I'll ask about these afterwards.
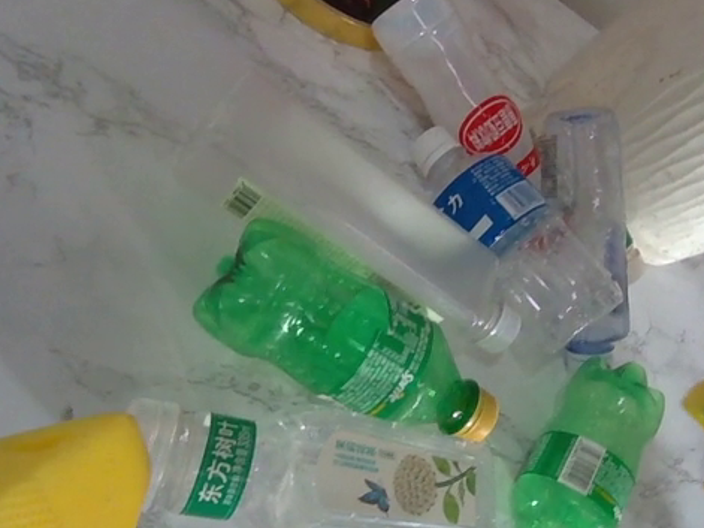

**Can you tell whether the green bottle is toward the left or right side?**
Right.

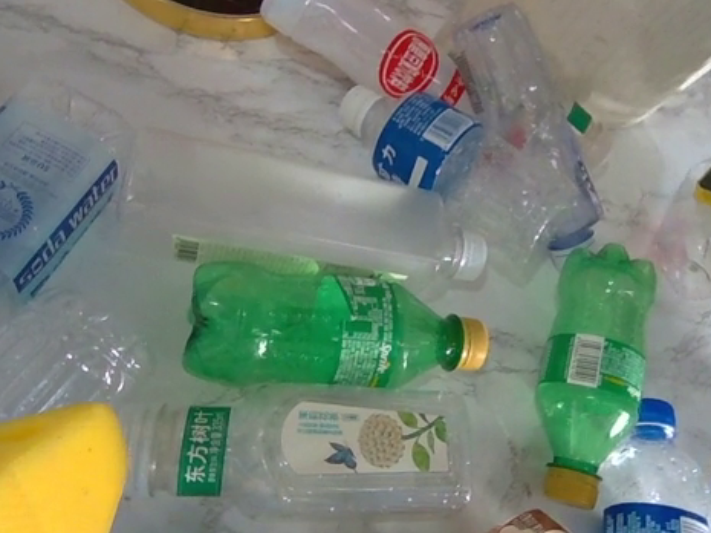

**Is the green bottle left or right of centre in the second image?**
Right.

